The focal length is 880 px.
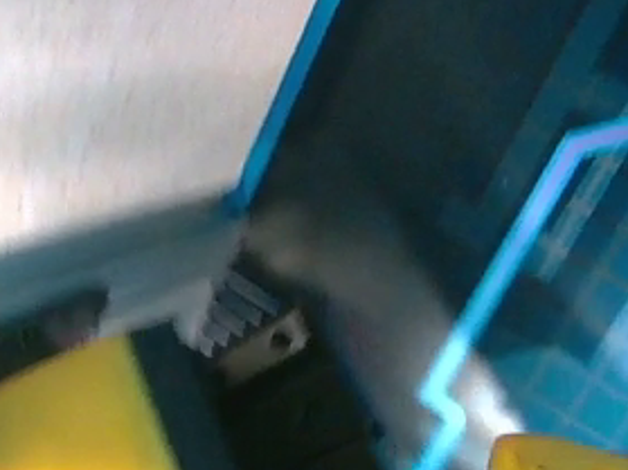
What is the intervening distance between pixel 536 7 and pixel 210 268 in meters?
0.339

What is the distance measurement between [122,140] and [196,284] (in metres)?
0.262

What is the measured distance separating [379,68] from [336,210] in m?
0.125

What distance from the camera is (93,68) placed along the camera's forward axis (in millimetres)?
454

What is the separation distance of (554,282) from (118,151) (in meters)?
0.357

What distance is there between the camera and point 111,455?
0.155m

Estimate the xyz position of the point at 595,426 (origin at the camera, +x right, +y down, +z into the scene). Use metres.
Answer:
(0.206, 0.141, 0.707)

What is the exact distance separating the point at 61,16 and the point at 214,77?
0.605ft

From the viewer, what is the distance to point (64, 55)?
42.5 cm

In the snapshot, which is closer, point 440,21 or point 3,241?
point 3,241

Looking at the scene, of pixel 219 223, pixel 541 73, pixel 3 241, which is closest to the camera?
pixel 3 241

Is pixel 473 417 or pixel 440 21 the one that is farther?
pixel 473 417

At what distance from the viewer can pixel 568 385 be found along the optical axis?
2.330 feet

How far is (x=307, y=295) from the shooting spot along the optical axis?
30.77 inches

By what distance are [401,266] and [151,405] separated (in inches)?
23.20

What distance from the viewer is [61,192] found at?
1.613ft

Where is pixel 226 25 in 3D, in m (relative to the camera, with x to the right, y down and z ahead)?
(-0.057, -0.135, 0.557)

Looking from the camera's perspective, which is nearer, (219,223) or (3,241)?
(3,241)

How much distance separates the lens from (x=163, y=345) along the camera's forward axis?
0.187 m

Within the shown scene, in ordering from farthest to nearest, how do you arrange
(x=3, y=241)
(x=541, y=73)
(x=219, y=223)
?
(x=219, y=223)
(x=541, y=73)
(x=3, y=241)

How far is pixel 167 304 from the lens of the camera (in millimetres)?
732

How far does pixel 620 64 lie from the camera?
0.659m

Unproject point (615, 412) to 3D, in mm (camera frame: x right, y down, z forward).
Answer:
(218, 129, 699)
